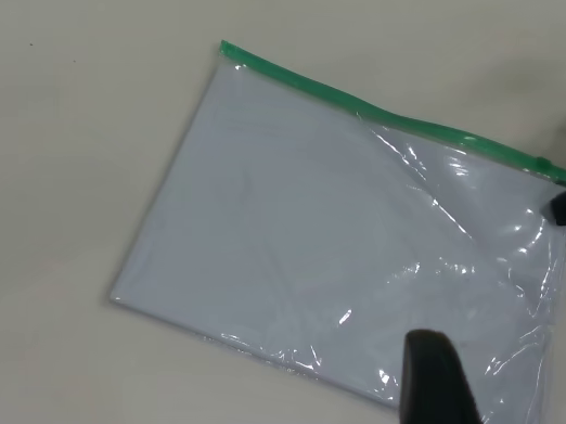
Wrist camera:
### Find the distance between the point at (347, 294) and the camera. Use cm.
47.1 centimeters.

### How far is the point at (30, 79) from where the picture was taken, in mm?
496 millimeters.

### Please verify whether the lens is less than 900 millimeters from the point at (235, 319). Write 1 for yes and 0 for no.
1

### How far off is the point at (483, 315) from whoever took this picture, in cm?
45.8 centimeters.

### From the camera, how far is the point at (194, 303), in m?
0.450 meters.

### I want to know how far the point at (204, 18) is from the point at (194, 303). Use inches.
9.0 inches.

